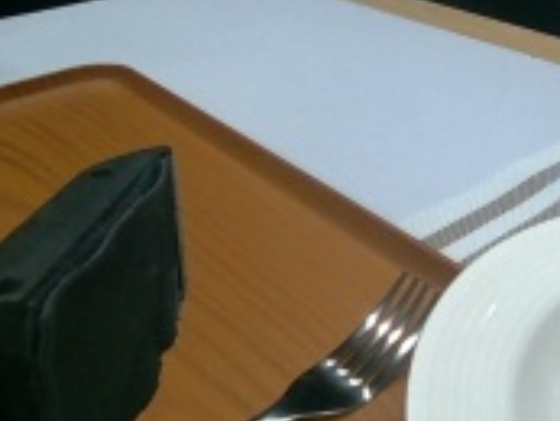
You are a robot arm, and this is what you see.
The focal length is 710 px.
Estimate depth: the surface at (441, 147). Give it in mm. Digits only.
389
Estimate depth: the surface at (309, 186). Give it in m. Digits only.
0.344
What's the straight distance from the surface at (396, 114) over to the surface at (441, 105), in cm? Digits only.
3.2
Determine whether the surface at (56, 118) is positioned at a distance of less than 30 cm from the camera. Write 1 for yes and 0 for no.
0
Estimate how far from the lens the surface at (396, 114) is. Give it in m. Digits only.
0.429
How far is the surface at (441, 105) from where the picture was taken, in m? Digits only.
0.436
